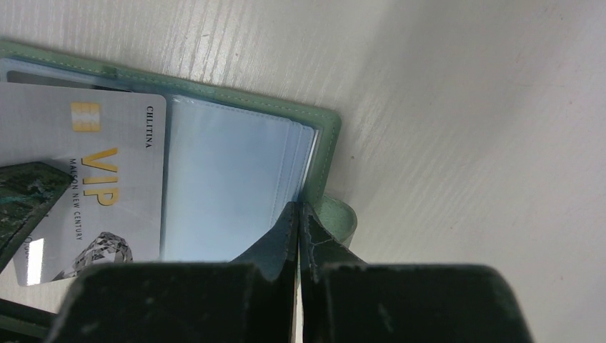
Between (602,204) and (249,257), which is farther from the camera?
(602,204)

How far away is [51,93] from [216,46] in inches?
2.51

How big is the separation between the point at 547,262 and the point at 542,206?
3.7 centimetres

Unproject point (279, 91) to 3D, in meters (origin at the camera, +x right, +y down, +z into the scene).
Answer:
(-0.010, -0.037, 0.140)

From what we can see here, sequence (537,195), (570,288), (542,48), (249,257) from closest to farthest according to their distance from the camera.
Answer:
(249,257)
(542,48)
(537,195)
(570,288)

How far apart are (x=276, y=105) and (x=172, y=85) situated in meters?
0.05

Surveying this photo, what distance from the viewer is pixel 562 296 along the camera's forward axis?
177 millimetres

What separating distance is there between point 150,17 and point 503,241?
0.20 m

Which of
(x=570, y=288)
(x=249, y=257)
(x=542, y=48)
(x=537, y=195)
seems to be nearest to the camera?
(x=249, y=257)

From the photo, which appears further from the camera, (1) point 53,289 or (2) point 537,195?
(1) point 53,289

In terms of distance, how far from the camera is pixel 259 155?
148 mm

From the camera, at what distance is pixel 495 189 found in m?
0.15

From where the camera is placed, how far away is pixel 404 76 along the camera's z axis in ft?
0.45

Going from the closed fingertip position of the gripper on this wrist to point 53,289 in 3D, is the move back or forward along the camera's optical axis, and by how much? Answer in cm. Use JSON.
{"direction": "forward", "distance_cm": 3.6}

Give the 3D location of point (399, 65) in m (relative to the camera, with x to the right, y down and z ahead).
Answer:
(0.043, -0.047, 0.134)

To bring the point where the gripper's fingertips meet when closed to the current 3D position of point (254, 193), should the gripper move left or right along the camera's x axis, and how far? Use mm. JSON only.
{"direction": "left", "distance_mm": 22}

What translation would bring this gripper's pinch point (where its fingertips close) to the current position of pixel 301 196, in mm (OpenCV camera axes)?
(2, -5, 5)

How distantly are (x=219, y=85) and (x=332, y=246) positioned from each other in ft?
0.30

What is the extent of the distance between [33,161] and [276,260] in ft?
0.34

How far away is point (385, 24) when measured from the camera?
0.423ft

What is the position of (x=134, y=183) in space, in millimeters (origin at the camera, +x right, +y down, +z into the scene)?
(-77, 5, 142)

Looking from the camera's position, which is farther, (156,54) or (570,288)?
(570,288)

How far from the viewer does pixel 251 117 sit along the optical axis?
14.1 centimetres

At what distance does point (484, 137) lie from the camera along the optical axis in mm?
145

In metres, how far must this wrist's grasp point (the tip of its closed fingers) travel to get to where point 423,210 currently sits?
0.07

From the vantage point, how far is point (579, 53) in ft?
0.43

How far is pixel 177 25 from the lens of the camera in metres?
0.13
